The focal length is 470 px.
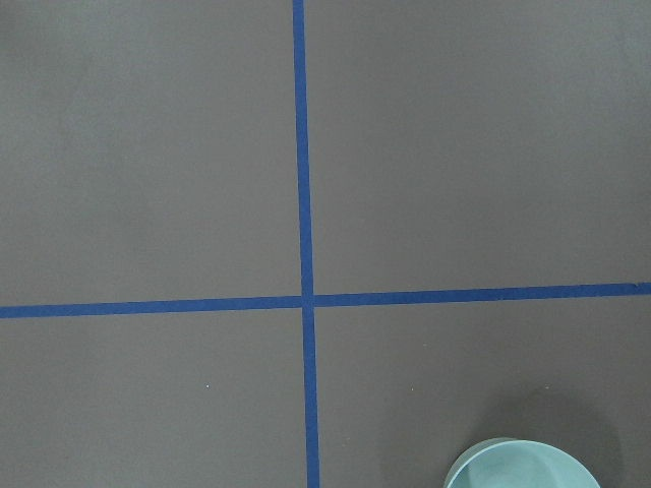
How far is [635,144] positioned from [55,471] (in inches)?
17.74

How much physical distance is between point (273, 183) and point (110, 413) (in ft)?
0.606

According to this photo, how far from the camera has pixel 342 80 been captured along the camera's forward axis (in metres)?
0.330

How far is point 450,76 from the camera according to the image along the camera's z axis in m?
0.334

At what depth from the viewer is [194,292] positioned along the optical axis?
314mm

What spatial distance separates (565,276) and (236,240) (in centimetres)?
22.4

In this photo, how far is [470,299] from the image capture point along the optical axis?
31.8cm

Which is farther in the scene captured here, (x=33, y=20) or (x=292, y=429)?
(x=33, y=20)

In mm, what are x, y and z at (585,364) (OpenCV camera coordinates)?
(174, 79, 316)

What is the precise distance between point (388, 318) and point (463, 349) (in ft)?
0.177

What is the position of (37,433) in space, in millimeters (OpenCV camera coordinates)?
(-188, 122, 306)

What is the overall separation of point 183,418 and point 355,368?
11.6 centimetres

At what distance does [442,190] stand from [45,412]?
302 millimetres

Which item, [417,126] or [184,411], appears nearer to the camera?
[184,411]

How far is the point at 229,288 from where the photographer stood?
1.031 ft

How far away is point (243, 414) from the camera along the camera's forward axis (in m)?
0.306

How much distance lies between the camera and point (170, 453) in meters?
0.304

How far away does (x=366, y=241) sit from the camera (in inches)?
12.53

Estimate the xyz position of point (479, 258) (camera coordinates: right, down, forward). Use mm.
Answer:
(105, 9, 321)

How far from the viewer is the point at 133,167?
1.057 ft
